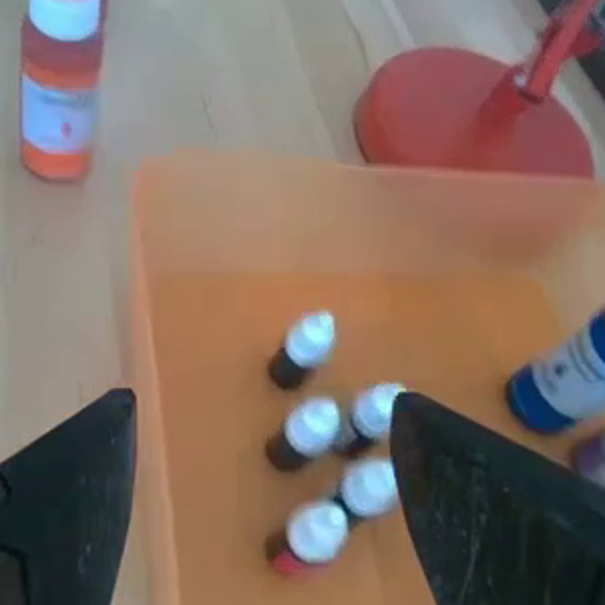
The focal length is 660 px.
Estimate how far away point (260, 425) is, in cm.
28.1
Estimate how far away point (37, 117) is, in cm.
29.6
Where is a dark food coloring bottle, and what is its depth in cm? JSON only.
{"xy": [310, 340], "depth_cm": 26.5}
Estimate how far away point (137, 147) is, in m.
0.354
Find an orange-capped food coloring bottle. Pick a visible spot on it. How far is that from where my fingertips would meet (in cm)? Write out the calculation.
Where the fingertips would meet: at (270, 434), depth ≈ 10.9 cm
Orange-capped food coloring bottle: at (65, 11), depth ≈ 25.6 cm
Ahead = object depth − fingertip depth = 25.6 − 10.9 = 14.7 cm
Right of the fingertips ≈ -6.6 cm
Down from the fingertips ≈ -14.1 cm
Distance = √(ahead² + right² + down²) = √(14.7² + (-6.6)² + (-14.1)²) = 21.4 cm
